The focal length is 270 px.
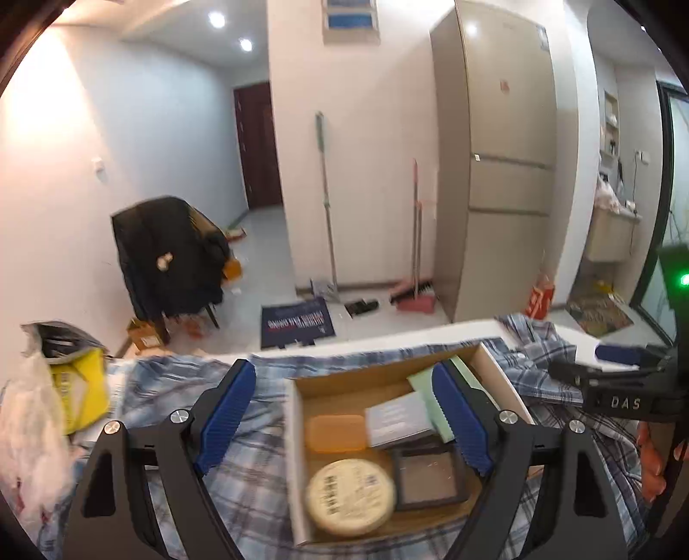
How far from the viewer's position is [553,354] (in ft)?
0.922

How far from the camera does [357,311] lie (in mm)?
1647

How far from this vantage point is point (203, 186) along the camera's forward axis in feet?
8.618

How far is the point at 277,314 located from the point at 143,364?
1374mm

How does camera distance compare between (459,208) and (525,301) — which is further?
(525,301)

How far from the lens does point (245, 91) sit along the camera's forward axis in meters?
3.045

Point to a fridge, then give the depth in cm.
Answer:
(504,151), 89.8 cm

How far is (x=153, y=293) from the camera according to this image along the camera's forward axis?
3.833 feet

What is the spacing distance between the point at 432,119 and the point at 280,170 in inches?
37.42

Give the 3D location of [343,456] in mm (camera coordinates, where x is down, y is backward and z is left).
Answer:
(171, -235, 0)

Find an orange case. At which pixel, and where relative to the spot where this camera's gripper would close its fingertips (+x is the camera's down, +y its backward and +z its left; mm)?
(336, 433), offset (111, -113, 8)

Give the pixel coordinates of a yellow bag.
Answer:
(78, 388)

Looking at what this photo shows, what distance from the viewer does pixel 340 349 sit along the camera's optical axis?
15.14 inches

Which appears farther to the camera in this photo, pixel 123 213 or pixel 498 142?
pixel 123 213

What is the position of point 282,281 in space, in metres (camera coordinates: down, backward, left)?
(-0.070, -2.055, 0.485)

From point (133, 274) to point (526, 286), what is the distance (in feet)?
7.130

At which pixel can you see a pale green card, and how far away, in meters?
(424, 379), 0.284 meters

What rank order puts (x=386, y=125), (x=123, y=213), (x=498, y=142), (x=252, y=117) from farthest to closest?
(x=252, y=117) → (x=386, y=125) → (x=123, y=213) → (x=498, y=142)

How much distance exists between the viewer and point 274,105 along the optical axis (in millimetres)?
1213

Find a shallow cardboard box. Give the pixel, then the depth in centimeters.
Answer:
(297, 435), 23.9 centimeters

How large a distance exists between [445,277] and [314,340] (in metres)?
0.850

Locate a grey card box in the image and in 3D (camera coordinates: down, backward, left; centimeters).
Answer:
[398, 418], at (12.8, -24.0, -5.5)

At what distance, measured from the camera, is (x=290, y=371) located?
13.37 inches
